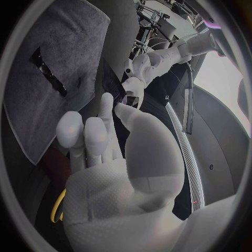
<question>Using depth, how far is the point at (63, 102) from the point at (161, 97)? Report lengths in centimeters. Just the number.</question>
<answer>274.3</answer>
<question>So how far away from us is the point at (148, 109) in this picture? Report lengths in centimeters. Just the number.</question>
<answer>158.7</answer>
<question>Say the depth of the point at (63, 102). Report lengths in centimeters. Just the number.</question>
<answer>15.5</answer>
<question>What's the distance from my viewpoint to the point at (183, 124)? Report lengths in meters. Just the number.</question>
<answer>0.537</answer>
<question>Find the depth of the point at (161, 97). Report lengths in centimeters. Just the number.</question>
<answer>227.7</answer>
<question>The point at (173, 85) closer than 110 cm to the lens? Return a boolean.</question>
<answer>false</answer>
